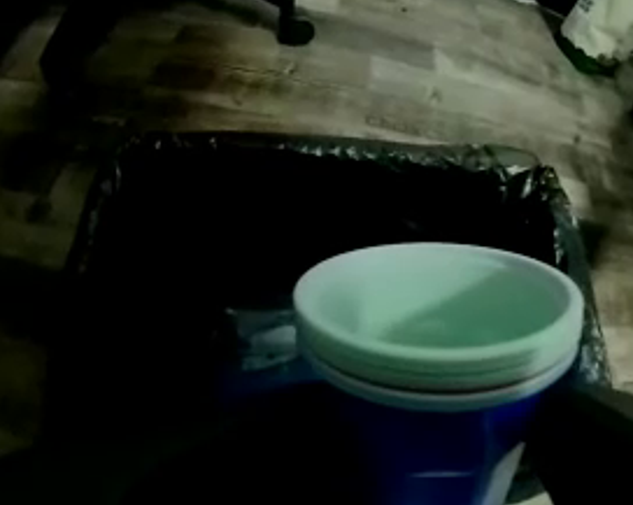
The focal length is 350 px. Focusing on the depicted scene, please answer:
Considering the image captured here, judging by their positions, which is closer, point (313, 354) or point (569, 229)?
point (313, 354)

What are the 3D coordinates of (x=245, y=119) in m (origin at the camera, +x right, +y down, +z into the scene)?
(-0.116, -0.200, 0.541)

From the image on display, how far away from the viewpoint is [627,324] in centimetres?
45.3

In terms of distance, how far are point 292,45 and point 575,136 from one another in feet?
2.070

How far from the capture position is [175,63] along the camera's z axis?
57.0 cm

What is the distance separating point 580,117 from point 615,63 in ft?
0.866

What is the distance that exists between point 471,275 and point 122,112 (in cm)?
60.1

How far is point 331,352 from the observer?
0.070 m

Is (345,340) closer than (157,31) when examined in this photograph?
Yes

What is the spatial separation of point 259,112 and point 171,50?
8.69 inches

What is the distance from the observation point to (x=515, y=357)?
0.186 ft

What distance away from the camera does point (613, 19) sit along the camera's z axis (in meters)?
0.545

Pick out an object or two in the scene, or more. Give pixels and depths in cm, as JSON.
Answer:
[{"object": "trash bin", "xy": [394, 173], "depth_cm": 19.4}, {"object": "white bag", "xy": [622, 5], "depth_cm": 50.8}]

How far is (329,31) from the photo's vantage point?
0.628 m

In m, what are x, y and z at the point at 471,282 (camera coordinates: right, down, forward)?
(0.044, 0.010, 0.094)

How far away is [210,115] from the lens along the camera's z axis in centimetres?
53.9

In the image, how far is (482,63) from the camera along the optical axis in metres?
0.643

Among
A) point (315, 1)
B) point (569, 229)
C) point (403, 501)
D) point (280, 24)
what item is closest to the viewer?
point (403, 501)
